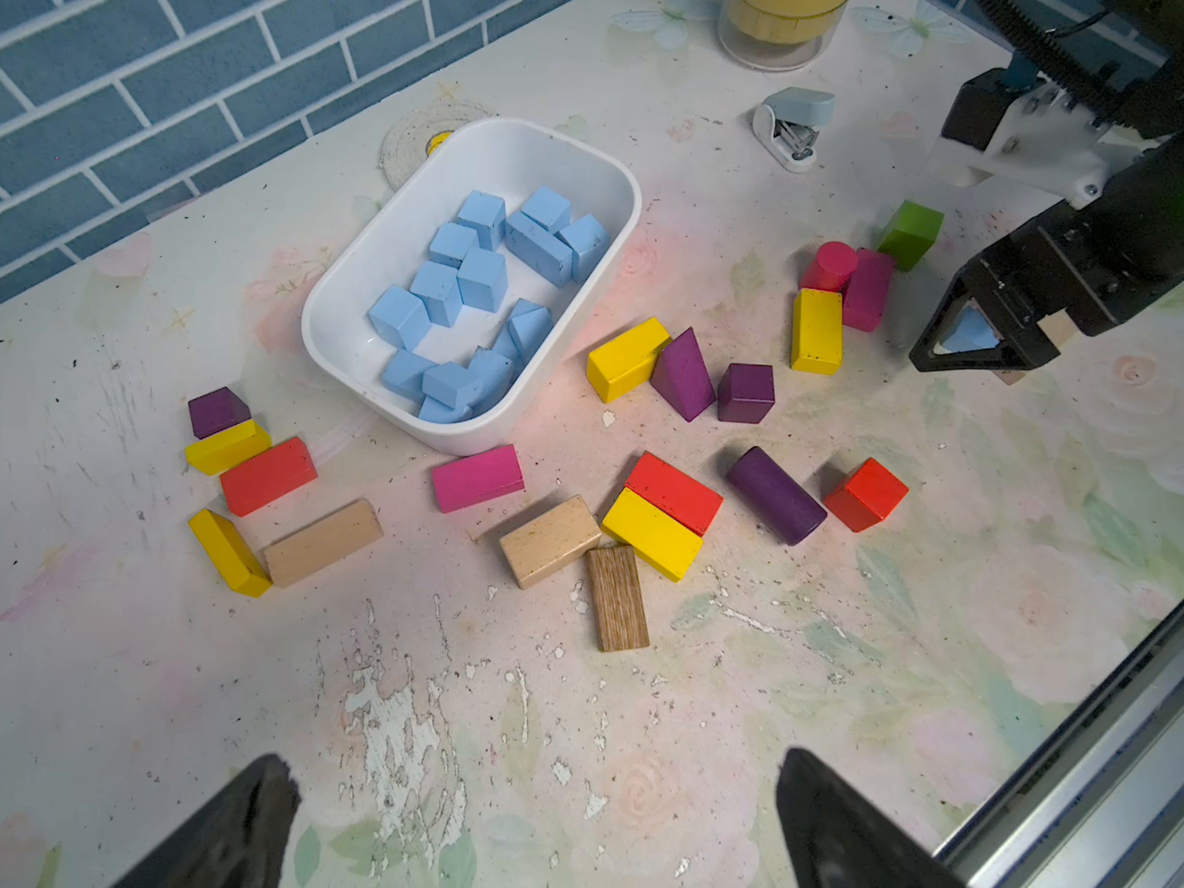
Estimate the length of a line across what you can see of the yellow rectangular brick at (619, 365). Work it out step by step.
Actual size ≈ 6.5 cm
Edge pixels: (590, 382), (671, 336)
Apparent size = √((671 - 590)² + (382 - 336)²) = 93 px
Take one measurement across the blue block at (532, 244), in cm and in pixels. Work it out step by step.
Actual size ≈ 6.5 cm
Edge pixels: (505, 223), (570, 273)
Apparent size = √((570 - 505)² + (273 - 223)²) = 82 px
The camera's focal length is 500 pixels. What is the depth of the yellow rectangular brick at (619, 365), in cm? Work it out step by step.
Depth = focal length × actual size / apparent size = 500 × 6.5 / 93 = 34.9 cm
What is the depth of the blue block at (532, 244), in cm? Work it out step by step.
Depth = focal length × actual size / apparent size = 500 × 6.5 / 82 = 39.6 cm
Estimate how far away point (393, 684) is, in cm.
31.3
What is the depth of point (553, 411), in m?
0.372
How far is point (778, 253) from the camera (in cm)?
41.1
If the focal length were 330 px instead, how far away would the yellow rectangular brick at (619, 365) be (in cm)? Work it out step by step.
Depth = focal length × actual size / apparent size = 330 × 6.5 / 93 = 23.1 cm
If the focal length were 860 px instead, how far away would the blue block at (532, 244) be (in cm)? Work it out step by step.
Depth = focal length × actual size / apparent size = 860 × 6.5 / 82 = 68.2 cm
